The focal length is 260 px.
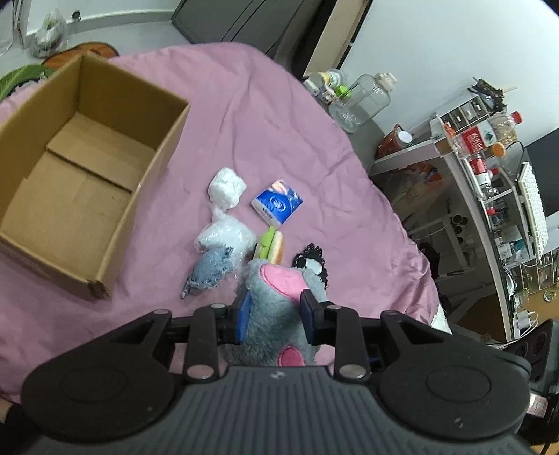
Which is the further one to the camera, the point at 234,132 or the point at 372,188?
the point at 372,188

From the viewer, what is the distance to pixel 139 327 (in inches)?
3.19

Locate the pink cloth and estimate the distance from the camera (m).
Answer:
(245, 116), 0.403 m

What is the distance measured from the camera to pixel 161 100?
0.22m

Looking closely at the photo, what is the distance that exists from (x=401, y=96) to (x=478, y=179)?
0.45 metres

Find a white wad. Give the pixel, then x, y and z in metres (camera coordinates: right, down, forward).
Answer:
[226,189], at (-0.059, -0.052, 0.299)

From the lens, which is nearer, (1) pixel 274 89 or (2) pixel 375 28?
(1) pixel 274 89

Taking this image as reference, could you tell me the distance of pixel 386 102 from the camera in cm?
62.6

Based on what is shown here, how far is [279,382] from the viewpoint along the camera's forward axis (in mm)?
57

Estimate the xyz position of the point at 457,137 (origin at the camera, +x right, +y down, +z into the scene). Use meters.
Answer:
(0.440, -0.235, 0.491)

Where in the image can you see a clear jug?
[363,102]

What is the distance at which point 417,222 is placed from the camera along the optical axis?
926mm

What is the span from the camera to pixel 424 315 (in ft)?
1.72

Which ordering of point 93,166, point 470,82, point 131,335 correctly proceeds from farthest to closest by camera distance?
point 470,82
point 93,166
point 131,335

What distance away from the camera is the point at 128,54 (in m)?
0.83

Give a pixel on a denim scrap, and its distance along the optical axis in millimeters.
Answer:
(210,270), 236 millimeters

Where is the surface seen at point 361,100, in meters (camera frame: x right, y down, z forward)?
(0.241, -0.379, 0.647)

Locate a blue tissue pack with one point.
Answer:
(278, 205)

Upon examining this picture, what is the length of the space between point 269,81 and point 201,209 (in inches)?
13.85

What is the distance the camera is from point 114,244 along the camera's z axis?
0.15m

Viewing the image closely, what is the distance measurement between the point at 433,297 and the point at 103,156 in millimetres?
748

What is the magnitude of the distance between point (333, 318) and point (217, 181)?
0.774ft
